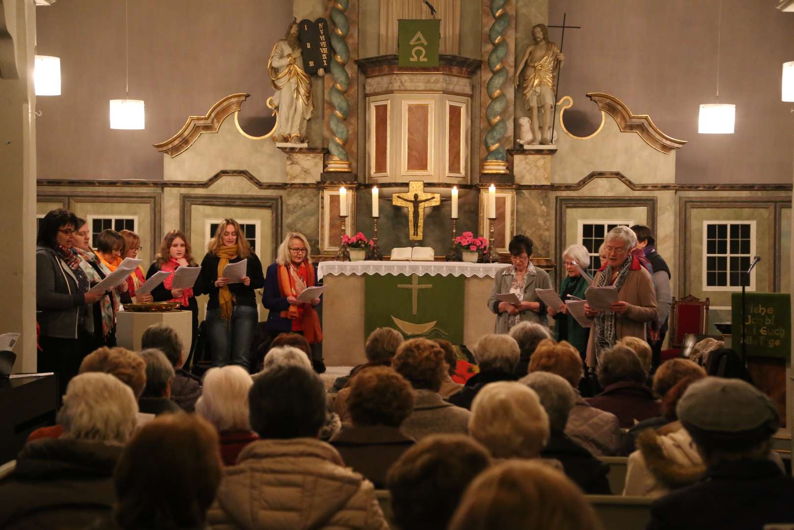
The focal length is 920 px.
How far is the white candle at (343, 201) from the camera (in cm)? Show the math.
Edge pixels: (343, 186), (343, 217)
True span ≈ 37.4 cm
Span in pixels = 217 − 186 = 31 px
Depth = focal length × true span / span in pixels = 920 × 37.4 / 31 = 1109.9 cm
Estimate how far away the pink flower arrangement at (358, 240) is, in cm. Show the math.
Edge pixels: (341, 241), (370, 241)
True span ≈ 35.4 cm
Span in pixels = 370 − 341 = 29 px
Depth = focal length × true span / span in pixels = 920 × 35.4 / 29 = 1123.0 cm
